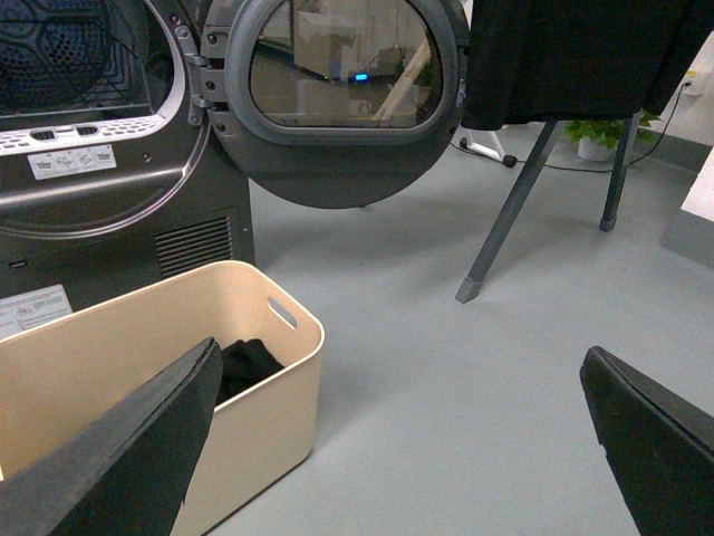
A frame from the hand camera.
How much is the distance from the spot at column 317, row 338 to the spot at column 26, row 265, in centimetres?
55.5 centimetres
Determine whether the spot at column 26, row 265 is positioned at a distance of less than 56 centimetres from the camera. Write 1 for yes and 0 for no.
0
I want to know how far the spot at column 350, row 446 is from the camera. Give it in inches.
27.7 inches
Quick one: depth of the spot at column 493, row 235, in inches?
42.4 inches
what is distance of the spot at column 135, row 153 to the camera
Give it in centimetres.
79.8 centimetres
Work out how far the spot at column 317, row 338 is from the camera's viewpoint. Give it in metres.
0.595 metres
